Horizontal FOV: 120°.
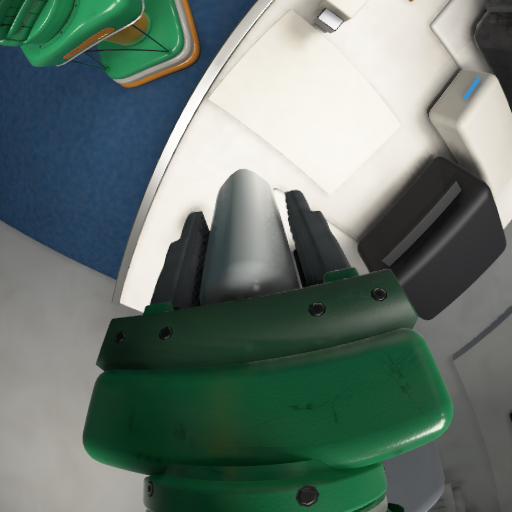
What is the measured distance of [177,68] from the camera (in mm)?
873

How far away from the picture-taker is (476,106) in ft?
0.937

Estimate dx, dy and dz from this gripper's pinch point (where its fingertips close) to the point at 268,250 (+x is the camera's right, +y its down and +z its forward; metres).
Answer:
(0.010, 0.021, -0.059)

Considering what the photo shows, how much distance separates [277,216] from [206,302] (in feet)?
0.208

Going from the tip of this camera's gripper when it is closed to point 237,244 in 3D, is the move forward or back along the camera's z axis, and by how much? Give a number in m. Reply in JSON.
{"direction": "back", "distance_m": 0.061}

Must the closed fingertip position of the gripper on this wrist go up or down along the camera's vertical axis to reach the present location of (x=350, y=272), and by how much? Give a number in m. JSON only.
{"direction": "down", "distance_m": 0.028}

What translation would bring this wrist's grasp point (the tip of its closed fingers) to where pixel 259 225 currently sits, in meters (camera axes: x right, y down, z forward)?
(0.007, 0.010, -0.048)

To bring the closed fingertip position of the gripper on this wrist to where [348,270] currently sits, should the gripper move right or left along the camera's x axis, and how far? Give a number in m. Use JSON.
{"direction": "right", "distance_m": 0.037}

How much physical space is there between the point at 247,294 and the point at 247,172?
0.099 meters

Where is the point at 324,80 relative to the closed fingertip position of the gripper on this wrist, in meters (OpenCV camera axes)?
(0.144, -0.333, 0.239)

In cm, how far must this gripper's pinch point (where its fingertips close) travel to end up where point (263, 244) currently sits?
6.1

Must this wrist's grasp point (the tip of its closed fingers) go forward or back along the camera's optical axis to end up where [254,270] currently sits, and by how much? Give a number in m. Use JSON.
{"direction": "back", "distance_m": 0.071}

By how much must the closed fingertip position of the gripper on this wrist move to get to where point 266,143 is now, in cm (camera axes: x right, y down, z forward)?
(2.8, -21.9, 33.4)

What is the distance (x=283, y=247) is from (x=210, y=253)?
3.2 cm

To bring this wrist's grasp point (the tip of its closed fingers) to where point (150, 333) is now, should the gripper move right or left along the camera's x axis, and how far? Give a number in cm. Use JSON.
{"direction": "left", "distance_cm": 2.6}

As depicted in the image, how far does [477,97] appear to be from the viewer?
277 mm

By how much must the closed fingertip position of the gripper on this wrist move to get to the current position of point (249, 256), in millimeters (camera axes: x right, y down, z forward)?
(3, 23, -67)

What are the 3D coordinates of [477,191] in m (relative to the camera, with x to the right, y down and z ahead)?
(0.460, -0.134, 0.345)

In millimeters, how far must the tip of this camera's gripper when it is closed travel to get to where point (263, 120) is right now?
390

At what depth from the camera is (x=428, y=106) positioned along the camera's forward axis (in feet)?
1.354
